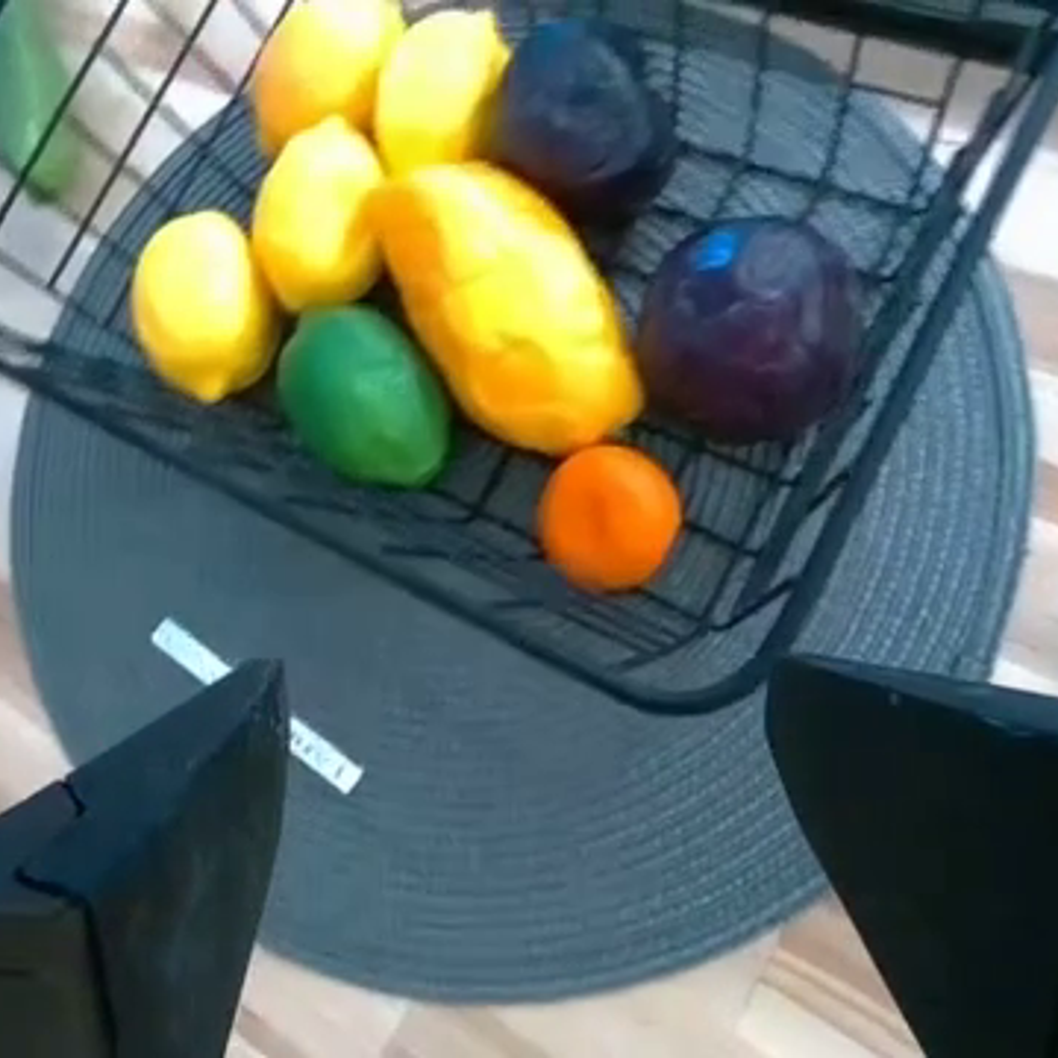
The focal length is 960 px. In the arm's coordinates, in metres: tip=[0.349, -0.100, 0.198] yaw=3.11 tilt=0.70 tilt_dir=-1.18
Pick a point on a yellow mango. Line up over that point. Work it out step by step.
Yellow mango: at (498, 295)
Going straight down, the gripper lands at: (698, 760)
Gap right in the picture ≈ -0.045 m
Gap up in the picture ≈ 0.136 m
Picture right, in the arm's axes = (cos(yaw), sin(yaw)) = (cos(3.11), sin(3.11)) = (-1.000, 0.032)
Picture up, in the arm's axes = (-sin(yaw), cos(yaw)) = (-0.032, -1.000)
Move = gap right * picture right + gap up * picture up = -0.045 * (-1.000, 0.032) + 0.136 * (-0.032, -1.000) = (0.041, -0.137) m
New position = tip + move = (0.349, -0.100) + (0.041, -0.137) = (0.390, -0.237) m
Length of the move = sqrt(0.041^2 + (-0.137)^2) = 0.143 m
Lined up before moving (within 0.02 m)? 0.143 >= 0.02, so no
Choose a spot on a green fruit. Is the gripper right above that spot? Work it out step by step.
Green fruit: at (362, 395)
Going straight down, the gripper lands at: (698, 760)
Gap right in the picture ≈ -0.092 m
Gap up in the picture ≈ 0.112 m
Picture right, in the arm's axes = (cos(yaw), sin(yaw)) = (cos(3.11), sin(3.11)) = (-1.000, 0.032)
Picture up, in the arm's axes = (-sin(yaw), cos(yaw)) = (-0.032, -1.000)
Move = gap right * picture right + gap up * picture up = -0.092 * (-1.000, 0.032) + 0.112 * (-0.032, -1.000) = (0.088, -0.115) m
New position = tip + move = (0.349, -0.100) + (0.088, -0.115) = (0.437, -0.215) m
Length of the move = sqrt(0.088^2 + (-0.115)^2) = 0.145 m
Lined up (within 0.02 m)? 0.145 >= 0.02, so no
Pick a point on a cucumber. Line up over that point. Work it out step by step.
Cucumber: at (16, 72)
Going straight down, the gripper lands at: (698, 760)
Gap right in the picture ≈ -0.266 m
Gap up in the picture ≈ 0.296 m
Picture right, in the arm's axes = (cos(yaw), sin(yaw)) = (cos(3.11), sin(3.11)) = (-1.000, 0.032)
Picture up, in the arm's axes = (-sin(yaw), cos(yaw)) = (-0.032, -1.000)
Move = gap right * picture right + gap up * picture up = -0.266 * (-1.000, 0.032) + 0.296 * (-0.032, -1.000) = (0.257, -0.305) m
New position = tip + move = (0.349, -0.100) + (0.257, -0.305) = (0.606, -0.405) m
Length of the move = sqrt(0.257^2 + (-0.305)^2) = 0.399 m
Lined up before moving (within 0.02 m)? 0.399 >= 0.02, so no
